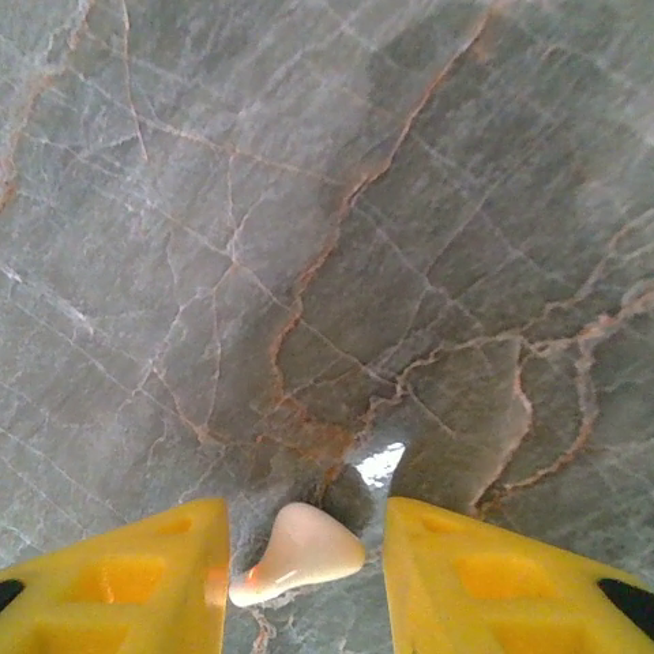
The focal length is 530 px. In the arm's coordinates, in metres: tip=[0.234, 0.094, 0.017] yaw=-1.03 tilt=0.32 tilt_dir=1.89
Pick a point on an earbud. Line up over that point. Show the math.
Earbud: at (309, 551)
Where the gripper would land: (307, 522)
Gap right in the image ~ 0.002 m
Gap up in the image ~ -0.003 m
Image right, in the arm's axes = (cos(yaw), sin(yaw)) = (cos(-1.03), sin(-1.03)) = (0.515, -0.857)
Image up, in the arm's axes = (-sin(yaw), cos(yaw)) = (0.857, 0.515)
Move = gap right * image right + gap up * image up = 0.002 * (0.515, -0.857) + (-0.003) * (0.857, 0.515) = (-0.002, -0.003) m
Goal = tip + move = (0.234, 0.094) + (-0.002, -0.003) = (0.232, 0.091) m
Length of the move = sqrt((-0.002)**2 + (-0.003)**2) = 0.004 m
Already lined up (within 0.02 m)? 0.004 < 0.02, so yes
